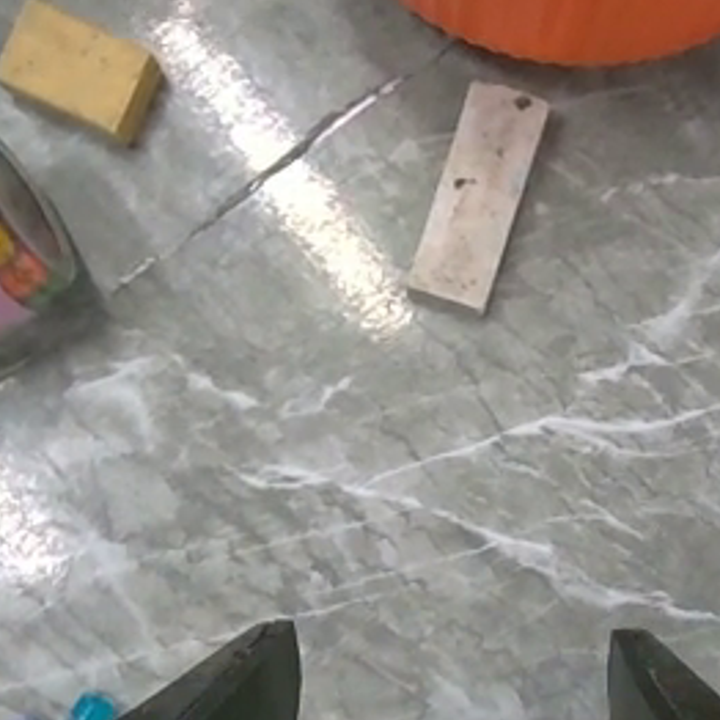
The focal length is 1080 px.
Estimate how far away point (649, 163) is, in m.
0.277
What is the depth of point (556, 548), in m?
0.279
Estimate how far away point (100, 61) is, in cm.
25.7
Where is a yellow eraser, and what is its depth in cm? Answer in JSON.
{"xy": [94, 75], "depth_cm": 25.7}
